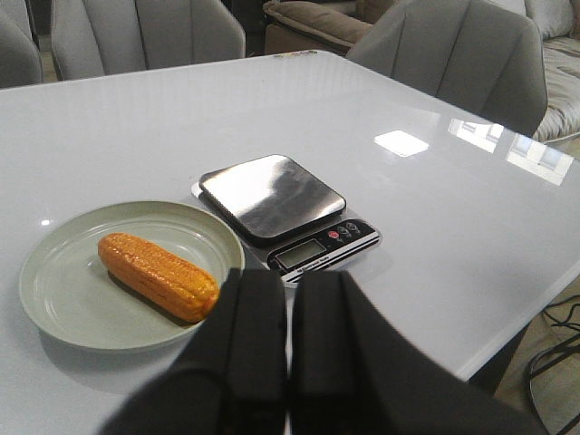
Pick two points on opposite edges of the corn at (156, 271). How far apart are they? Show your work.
Physical span ~ 4.4 cm
Edge pixels: (142, 295), (169, 252)
Span in the image = sqrt((169 - 142)**2 + (295 - 252)**2) = 51 px
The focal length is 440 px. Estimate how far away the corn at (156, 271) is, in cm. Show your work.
Depth = focal length * physical span / span in the image = 440 * 4.4 / 51 = 38.0 cm
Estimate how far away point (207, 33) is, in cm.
120.0
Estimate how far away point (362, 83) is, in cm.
99.2
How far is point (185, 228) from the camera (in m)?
0.494
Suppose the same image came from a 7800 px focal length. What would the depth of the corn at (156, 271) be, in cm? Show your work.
Depth = focal length * physical span / span in the image = 7800 * 4.4 / 51 = 672.9 cm
